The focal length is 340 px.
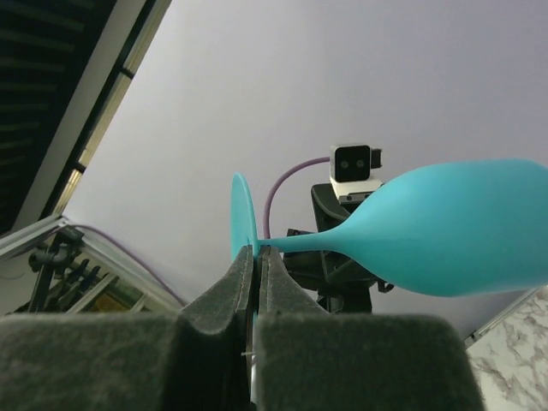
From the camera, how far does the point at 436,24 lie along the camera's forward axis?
0.588 metres

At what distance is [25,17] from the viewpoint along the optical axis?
180.6 centimetres

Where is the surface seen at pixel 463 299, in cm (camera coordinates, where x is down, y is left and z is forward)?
(20.8, -42.6, 75.8)

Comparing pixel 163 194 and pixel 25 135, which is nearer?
pixel 163 194

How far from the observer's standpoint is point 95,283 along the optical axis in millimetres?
2616

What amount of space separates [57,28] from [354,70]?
2.224m

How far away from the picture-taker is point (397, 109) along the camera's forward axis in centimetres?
64.3

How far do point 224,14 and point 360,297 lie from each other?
56.0cm

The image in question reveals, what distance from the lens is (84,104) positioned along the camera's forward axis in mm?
2541

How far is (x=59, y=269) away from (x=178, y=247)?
25.1 cm

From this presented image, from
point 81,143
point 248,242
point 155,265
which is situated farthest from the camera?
point 81,143

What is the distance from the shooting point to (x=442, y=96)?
625 millimetres

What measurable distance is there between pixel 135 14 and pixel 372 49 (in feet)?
7.661

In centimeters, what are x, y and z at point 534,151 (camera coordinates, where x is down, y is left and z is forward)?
(-10.9, -49.4, 63.5)

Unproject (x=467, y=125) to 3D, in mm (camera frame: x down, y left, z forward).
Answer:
(-158, -364, 636)

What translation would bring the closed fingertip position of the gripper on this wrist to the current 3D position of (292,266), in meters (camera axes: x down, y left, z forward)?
(0.052, -0.025, 0.259)

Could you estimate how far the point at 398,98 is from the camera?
25.04 inches

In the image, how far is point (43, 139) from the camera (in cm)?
251.5

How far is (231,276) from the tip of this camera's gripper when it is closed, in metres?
0.046

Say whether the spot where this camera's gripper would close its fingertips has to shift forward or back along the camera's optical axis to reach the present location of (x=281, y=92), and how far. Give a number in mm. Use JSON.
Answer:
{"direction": "forward", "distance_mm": 511}

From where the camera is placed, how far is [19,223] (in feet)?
9.475

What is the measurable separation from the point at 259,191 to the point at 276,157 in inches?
3.35

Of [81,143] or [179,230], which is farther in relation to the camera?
[81,143]

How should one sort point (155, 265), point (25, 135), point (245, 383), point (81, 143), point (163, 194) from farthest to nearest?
1. point (81, 143)
2. point (25, 135)
3. point (155, 265)
4. point (163, 194)
5. point (245, 383)

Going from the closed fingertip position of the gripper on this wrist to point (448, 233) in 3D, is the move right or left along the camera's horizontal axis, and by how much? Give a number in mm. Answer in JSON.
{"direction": "right", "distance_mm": 86}

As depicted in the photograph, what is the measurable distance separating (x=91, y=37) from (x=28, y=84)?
1.844 ft

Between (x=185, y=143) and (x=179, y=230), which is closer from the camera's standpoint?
(x=185, y=143)
